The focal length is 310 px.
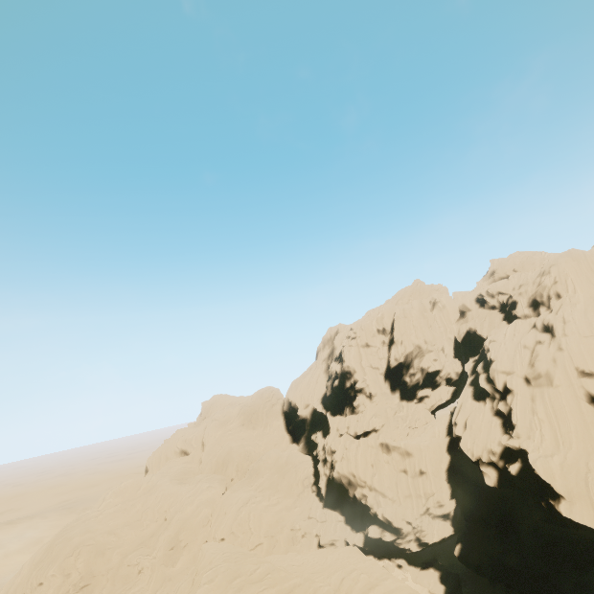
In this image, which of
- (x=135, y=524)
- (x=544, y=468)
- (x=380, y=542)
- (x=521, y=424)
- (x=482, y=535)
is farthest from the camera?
(x=135, y=524)

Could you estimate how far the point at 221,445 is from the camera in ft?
233

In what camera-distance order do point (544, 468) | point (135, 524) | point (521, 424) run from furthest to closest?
point (135, 524) > point (521, 424) > point (544, 468)

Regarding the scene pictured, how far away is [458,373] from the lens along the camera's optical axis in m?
60.2

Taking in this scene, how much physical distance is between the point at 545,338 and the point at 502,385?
856cm

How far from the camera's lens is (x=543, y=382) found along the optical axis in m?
38.2

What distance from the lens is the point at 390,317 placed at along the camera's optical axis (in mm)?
58037

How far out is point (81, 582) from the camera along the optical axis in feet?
150

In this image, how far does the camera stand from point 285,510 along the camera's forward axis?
5572 cm

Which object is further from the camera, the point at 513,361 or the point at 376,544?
the point at 376,544

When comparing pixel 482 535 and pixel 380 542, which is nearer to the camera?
pixel 482 535

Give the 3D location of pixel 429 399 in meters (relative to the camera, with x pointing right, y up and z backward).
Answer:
(25.83, -20.11, -59.50)

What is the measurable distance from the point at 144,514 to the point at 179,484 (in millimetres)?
7607

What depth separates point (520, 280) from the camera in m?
59.2

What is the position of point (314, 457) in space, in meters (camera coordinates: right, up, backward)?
(3.88, -35.41, -66.66)

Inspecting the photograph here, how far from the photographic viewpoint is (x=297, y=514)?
54907 millimetres

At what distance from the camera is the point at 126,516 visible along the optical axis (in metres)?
54.4

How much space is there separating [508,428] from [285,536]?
131 ft

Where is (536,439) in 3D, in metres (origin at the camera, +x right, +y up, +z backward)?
(27.01, -16.15, -34.37)

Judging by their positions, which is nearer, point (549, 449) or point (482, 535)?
point (549, 449)

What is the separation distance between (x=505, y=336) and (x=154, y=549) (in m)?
67.2

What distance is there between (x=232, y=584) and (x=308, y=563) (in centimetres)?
1326

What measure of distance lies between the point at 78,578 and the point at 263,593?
38.6 metres
